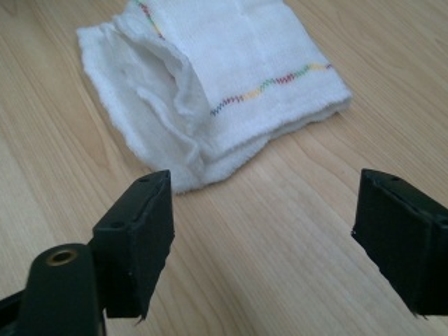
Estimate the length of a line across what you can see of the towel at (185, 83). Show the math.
True span ≈ 13.9 cm
Endpoints: (115, 125), (297, 19)
Apparent span = √((297 - 115)² + (125 - 19)²) = 211 px
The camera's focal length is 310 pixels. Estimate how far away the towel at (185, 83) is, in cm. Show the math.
Distance from the camera = focal length × true span / apparent span = 310 × 13.9 / 211 = 20.4 cm
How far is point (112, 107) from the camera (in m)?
0.180
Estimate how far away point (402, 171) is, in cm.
20.2
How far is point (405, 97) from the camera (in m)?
0.235
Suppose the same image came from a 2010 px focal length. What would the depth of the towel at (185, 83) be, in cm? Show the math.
Distance from the camera = focal length × true span / apparent span = 2010 × 13.9 / 211 = 132.4 cm
